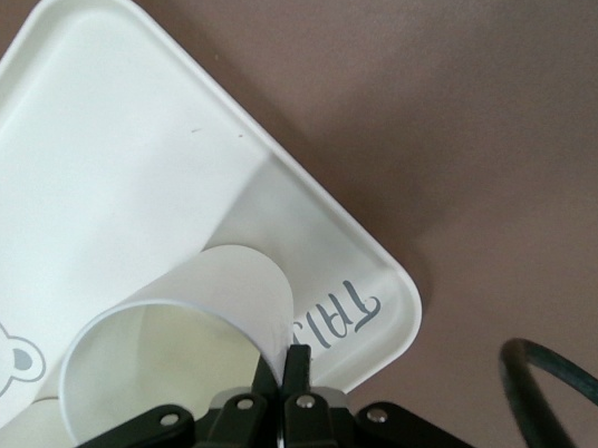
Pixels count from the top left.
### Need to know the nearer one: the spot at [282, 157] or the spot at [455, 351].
spot at [282, 157]

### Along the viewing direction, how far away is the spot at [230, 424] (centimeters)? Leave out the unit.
11.0

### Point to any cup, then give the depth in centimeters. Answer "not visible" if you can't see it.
[179, 354], 19.0cm

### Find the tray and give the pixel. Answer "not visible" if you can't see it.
[100, 163]

